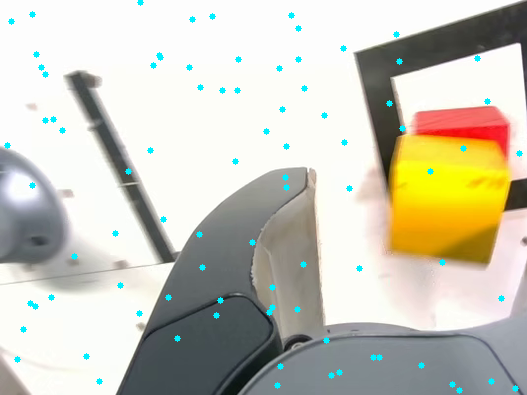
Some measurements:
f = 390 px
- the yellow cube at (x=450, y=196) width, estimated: 40 mm
